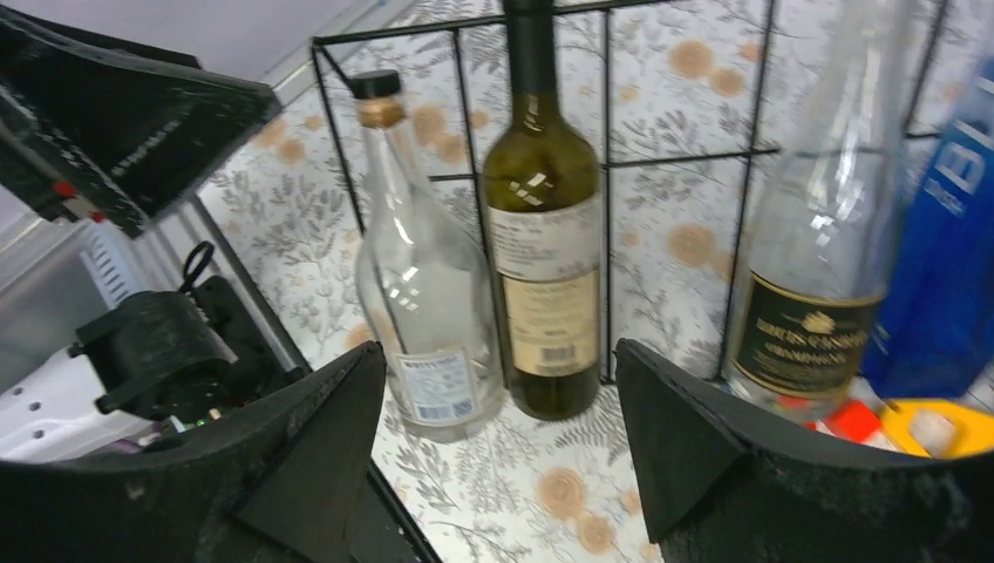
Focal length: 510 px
- With x increasing toward the image's left edge, which of the black cap at column 378, row 82 or the wine bottle at column 816, row 252 has the smaller x?
A) the black cap
B) the wine bottle
- B) the wine bottle
- To close the horizontal gap between the wine bottle at column 816, row 252 and the gripper by moving only the gripper, should it be shifted left or right?
A) right
B) left
- A) right
